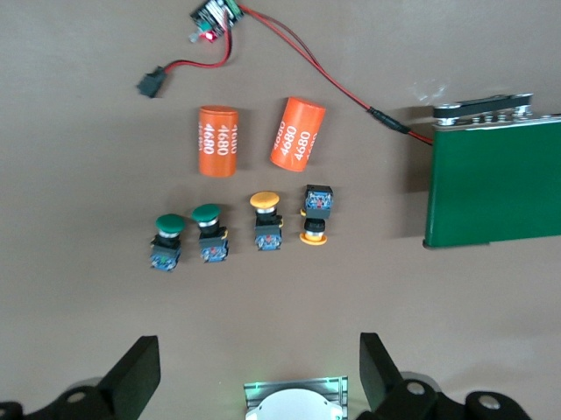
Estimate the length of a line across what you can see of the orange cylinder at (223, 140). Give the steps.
True size ≈ 4.5 cm
Edge pixels: (198, 140), (237, 141)
Size in the image = √((237 - 198)² + (141 - 140)²) = 39 px
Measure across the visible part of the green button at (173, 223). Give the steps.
True size ≈ 3.8 cm
Edge pixels: (155, 223), (184, 223)
Size in the image = 184 - 155 = 29 px
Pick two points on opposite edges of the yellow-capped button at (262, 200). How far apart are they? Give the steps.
True size ≈ 3.8 cm
Edge pixels: (250, 200), (279, 200)
Size in the image = 279 - 250 = 29 px
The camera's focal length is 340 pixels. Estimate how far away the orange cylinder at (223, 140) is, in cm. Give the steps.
Depth = focal length · true size / size in the image = 340 · 4.5 / 39 = 39.2 cm
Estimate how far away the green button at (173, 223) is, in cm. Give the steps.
Depth = focal length · true size / size in the image = 340 · 3.8 / 29 = 44.6 cm
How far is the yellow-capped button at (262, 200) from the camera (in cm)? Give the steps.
Depth = focal length · true size / size in the image = 340 · 3.8 / 29 = 44.6 cm
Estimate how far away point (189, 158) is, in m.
0.45
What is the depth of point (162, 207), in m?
0.48
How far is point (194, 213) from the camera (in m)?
0.46
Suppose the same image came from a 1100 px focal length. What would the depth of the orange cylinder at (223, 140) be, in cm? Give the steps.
Depth = focal length · true size / size in the image = 1100 · 4.5 / 39 = 126.9 cm
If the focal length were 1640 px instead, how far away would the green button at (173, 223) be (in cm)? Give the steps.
Depth = focal length · true size / size in the image = 1640 · 3.8 / 29 = 214.9 cm
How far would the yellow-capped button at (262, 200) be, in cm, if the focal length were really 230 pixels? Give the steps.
Depth = focal length · true size / size in the image = 230 · 3.8 / 29 = 30.1 cm
